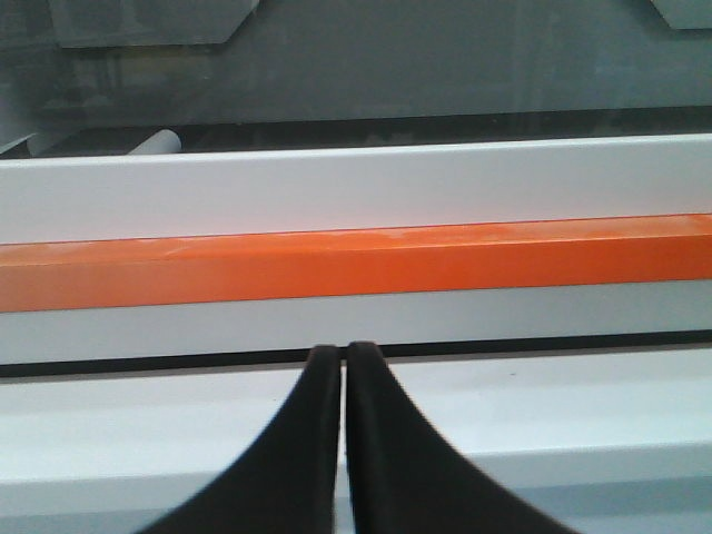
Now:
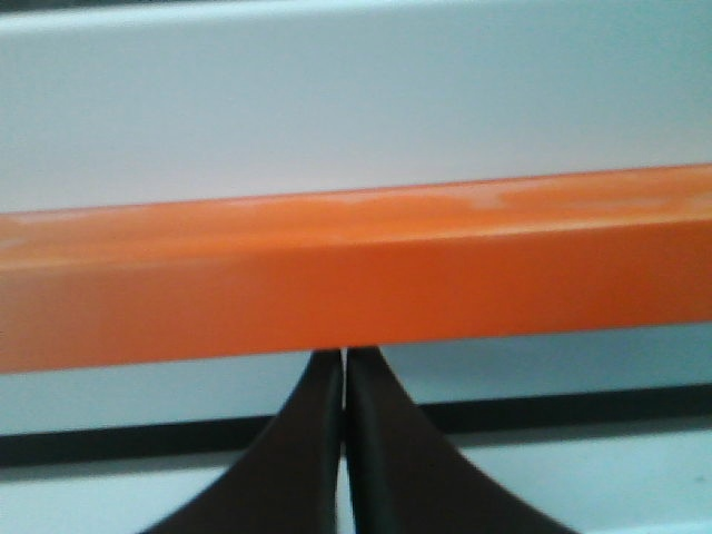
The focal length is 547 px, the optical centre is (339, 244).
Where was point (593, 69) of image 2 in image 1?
[444, 182]
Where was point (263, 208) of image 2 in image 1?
[298, 239]
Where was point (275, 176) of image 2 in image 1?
[304, 225]
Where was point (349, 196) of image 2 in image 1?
[338, 235]
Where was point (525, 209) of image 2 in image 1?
[413, 240]
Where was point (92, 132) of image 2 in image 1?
[226, 203]
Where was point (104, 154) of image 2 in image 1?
[229, 213]
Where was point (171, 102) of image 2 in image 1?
[262, 191]
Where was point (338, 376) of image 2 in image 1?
on the gripper
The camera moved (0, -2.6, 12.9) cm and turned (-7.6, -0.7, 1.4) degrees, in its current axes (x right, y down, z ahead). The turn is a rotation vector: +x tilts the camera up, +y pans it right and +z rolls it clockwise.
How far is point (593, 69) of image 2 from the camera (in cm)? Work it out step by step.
Match in image 1: (444, 182)
Lens distortion: small
Corrected for the turn = (444, 182) rotated by (7.6, 0.7, -1.4) degrees = (451, 104)
Shift in x = 451 - 593 = -142 px
Pixels from centre = 451 - 339 = 112 px
Depth = (focal length * move right - pixels from centre * move ahead) / shift = (547 * 0 - 112 * 12.9) / (-142) = (0 - 1444.8) / (-142) = -1444.8 / (-142) = 10.2 cm
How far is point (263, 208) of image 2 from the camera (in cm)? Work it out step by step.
Match in image 1: (298, 239)
Lens distortion: small
Corrected for the turn = (298, 239) rotated by (7.6, 0.7, -1.4) degrees = (303, 167)
Shift in y = 167 - 208 = -41 px
Pixels from centre = 167 - 244 = -77 px
Depth = (focal length * move down - pixels from centre * move ahead) / shift = (547 * (-2.6) - (-77) * 12.9) / (-41) = (-1422.2 - (-993.3)) / (-41) = -428.9 / (-41) = 10.5 cm
